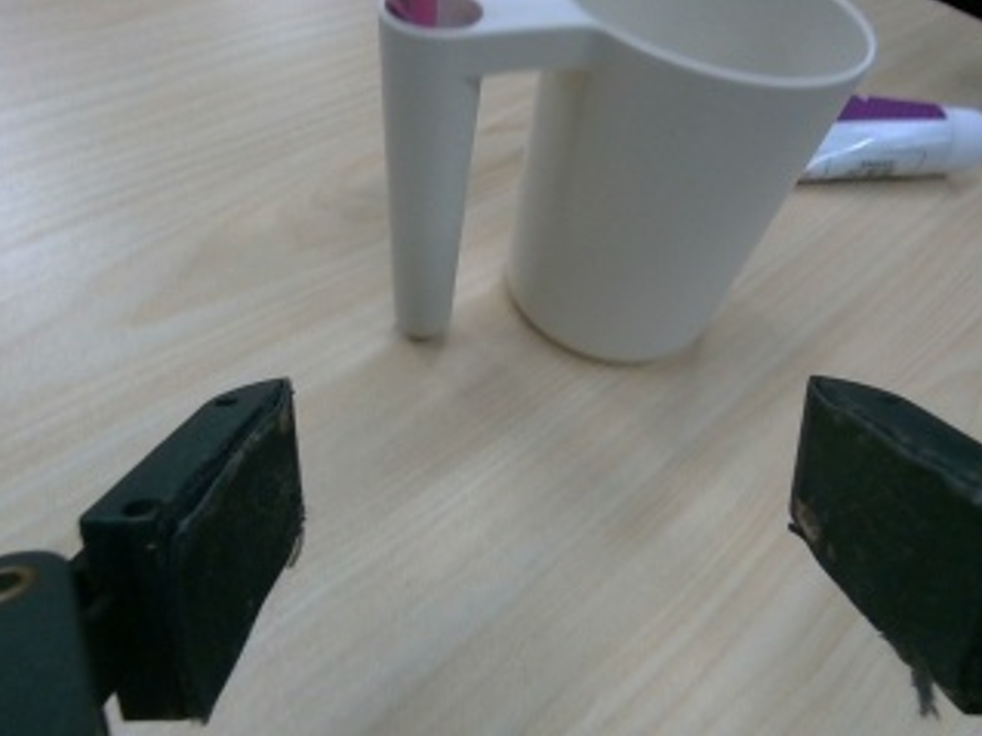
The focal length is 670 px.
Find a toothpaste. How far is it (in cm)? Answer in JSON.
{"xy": [897, 137], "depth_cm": 27.8}
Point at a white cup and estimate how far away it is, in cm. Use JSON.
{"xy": [697, 84], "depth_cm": 13.4}
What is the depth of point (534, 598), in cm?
16.3
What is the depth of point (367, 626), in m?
0.15
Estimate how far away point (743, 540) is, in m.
0.18
